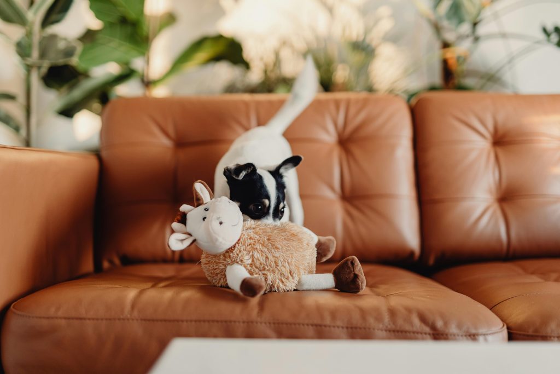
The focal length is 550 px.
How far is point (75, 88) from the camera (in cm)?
151.6
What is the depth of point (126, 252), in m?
1.243
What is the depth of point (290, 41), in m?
1.674
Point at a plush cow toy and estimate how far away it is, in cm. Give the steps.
Location: (257, 249)
Endpoints: (173, 223), (365, 285)
Apparent span = √((365 - 173)² + (285 - 223)²) = 202 px
Physical span ≈ 34.8 cm
Depth = focal length × physical span / apparent span = 550 × 34.8 / 202 = 94.8 cm
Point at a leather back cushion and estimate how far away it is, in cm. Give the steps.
Location: (327, 174)
Endpoints: (103, 170), (412, 172)
Apparent span = √((412 - 103)² + (172 - 170)²) = 309 px
Physical span ≈ 73.2 cm
Depth = focal length × physical span / apparent span = 550 × 73.2 / 309 = 130.3 cm
